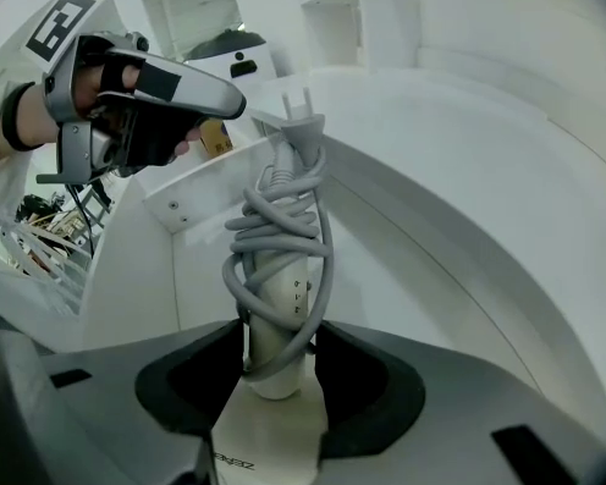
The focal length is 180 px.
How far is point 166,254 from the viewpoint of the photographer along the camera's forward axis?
219 mm

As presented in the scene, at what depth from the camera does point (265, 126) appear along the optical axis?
0.816 feet

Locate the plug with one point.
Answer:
[303, 134]

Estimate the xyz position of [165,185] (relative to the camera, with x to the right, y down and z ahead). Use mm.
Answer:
(-196, -82, 215)

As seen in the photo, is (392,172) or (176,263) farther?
(176,263)

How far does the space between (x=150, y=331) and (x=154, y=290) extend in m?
0.051

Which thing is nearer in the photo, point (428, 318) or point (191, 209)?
point (428, 318)

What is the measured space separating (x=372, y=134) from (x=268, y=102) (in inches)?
7.72

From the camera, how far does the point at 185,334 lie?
6.5cm

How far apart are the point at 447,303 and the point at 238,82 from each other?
1228 millimetres

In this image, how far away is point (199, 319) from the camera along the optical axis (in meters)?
0.178

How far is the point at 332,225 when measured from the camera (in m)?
0.234

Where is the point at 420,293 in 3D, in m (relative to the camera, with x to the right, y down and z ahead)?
(0.117, 0.051, 0.165)

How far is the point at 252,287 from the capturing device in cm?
8.7

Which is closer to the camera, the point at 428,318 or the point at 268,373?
the point at 268,373

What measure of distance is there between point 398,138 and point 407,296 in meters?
0.140

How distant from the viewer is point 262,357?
8.9 cm

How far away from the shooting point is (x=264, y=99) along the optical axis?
240mm

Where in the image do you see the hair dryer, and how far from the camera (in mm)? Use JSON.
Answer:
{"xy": [279, 290], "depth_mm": 87}
